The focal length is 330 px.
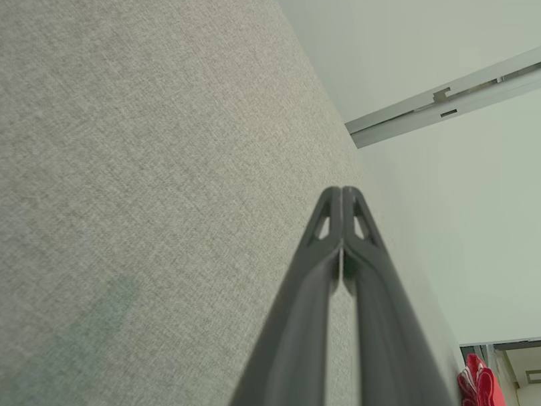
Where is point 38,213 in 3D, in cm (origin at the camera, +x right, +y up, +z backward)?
(-8.7, -0.4, -13.9)

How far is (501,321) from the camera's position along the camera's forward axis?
3.380 feet

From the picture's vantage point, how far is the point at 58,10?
0.158 m

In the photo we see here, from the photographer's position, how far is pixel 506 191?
28.05 inches

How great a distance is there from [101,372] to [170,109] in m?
0.130

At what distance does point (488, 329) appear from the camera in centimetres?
107.6

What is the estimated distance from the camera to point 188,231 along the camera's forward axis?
0.185 meters

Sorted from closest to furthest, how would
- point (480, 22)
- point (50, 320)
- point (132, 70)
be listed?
1. point (50, 320)
2. point (132, 70)
3. point (480, 22)

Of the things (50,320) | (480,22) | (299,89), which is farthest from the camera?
(480,22)

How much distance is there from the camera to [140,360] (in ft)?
0.510

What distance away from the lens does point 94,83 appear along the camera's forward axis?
0.164 metres

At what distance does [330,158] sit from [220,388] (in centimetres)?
23.1

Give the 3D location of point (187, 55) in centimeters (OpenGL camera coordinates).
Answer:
(-5.2, 9.5, -21.3)

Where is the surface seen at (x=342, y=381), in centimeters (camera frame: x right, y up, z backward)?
(5.6, -13.9, -25.5)

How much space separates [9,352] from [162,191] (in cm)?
8.5

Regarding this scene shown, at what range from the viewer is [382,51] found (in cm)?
60.4

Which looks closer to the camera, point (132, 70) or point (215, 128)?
point (132, 70)

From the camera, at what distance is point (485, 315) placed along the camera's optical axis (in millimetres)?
1034

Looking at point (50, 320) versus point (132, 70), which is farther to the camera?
point (132, 70)

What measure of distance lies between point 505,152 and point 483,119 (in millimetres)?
104

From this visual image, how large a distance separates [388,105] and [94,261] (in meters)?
0.664

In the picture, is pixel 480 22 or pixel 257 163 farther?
pixel 480 22

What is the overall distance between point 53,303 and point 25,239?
2.6 cm
